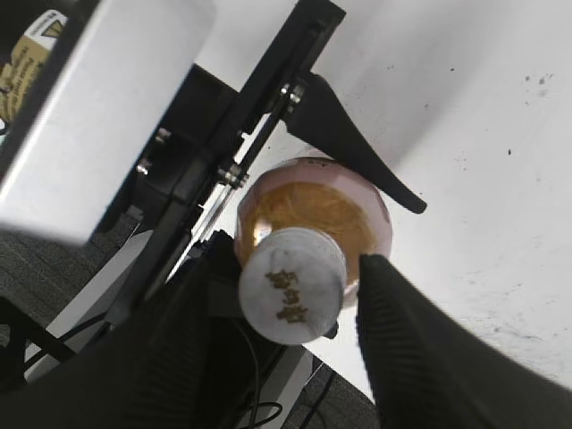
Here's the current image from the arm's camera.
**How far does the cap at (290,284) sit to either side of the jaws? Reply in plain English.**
Roughly 0.2 cm right.

